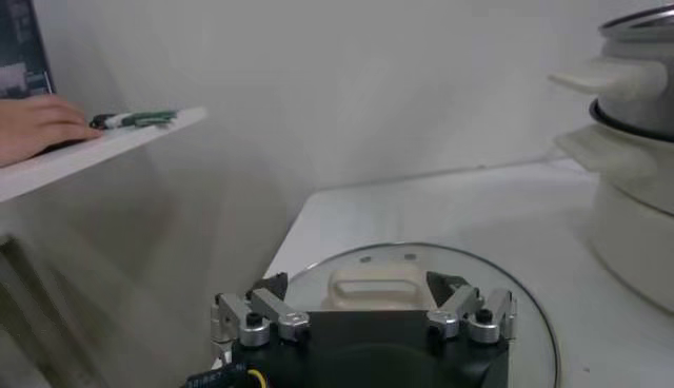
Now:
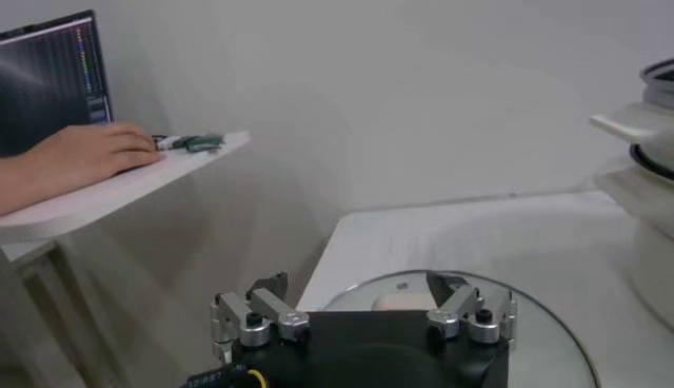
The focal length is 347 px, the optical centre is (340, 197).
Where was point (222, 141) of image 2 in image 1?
[174, 116]
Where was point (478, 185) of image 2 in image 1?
[447, 157]
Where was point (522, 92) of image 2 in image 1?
[489, 59]
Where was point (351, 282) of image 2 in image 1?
[315, 259]
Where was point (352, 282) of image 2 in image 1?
[316, 259]
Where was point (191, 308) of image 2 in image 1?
[161, 297]
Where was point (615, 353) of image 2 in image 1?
[575, 314]
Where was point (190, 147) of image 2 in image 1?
[137, 122]
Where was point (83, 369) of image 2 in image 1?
[50, 366]
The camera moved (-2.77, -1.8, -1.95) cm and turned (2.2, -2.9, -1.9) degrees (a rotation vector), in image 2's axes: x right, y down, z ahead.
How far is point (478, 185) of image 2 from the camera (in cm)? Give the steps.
Same point in image 1: (447, 157)
Lens distortion: small
Without the rotation = (447, 157) rotated by (-2.2, 2.9, 1.9) degrees = (467, 174)
Disparity in x = 467 − 478 = -11 px
Pixels from centre = 467 − 340 = 127 px
Depth = (focal length × move right − pixels from centre × move ahead) ÷ disparity = (347 × (-2.77) − 127 × (-1.95)) ÷ (-11) = (-961.19 − (-247.65)) ÷ (-11) = -713.54 ÷ (-11) = 64.9 cm
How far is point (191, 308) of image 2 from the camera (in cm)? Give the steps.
Same point in image 1: (161, 297)
Lens distortion: small
Without the rotation = (161, 297) rotated by (-2.2, 2.9, 1.9) degrees = (177, 303)
Disparity in x = 177 − 191 = -14 px
Pixels from centre = 177 − 340 = -163 px
Depth = (focal length × move right − pixels from centre × move ahead) ÷ disparity = (347 × (-2.77) − (-163) × (-1.95)) ÷ (-14) = (-961.19 − 317.85) ÷ (-14) = -1279.04 ÷ (-14) = 91.4 cm
